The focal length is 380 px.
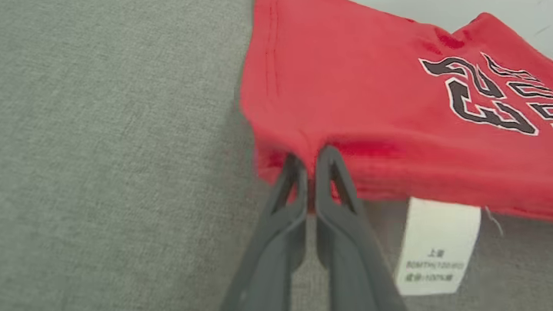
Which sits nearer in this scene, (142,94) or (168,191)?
(168,191)

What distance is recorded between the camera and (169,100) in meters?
0.189

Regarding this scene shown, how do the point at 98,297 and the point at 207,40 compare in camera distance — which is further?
the point at 207,40

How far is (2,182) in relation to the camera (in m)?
0.147

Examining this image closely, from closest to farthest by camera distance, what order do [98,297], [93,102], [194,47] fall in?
[98,297] < [93,102] < [194,47]

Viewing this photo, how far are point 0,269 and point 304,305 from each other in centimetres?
10.3

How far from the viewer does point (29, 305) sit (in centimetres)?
12.6

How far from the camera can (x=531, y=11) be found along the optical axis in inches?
18.13

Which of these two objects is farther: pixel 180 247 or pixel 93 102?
pixel 93 102

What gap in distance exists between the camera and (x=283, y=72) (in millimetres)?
206

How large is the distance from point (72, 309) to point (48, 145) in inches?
2.69

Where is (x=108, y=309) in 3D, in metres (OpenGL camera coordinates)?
(-0.055, -0.050, -0.130)

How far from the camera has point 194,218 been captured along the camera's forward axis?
6.06 inches

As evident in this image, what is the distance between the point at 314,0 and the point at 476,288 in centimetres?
23.7

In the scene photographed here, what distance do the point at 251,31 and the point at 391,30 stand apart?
125mm

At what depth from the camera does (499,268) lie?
173 mm

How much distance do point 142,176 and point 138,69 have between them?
68 millimetres

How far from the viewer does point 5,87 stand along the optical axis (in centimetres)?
17.5

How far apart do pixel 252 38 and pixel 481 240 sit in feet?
0.561

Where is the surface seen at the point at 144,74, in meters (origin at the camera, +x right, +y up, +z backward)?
(-0.069, 0.043, -0.197)

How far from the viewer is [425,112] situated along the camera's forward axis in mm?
213

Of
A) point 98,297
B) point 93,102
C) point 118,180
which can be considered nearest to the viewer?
point 98,297

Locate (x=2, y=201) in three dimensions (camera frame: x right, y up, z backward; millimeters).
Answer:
(-99, -16, -143)
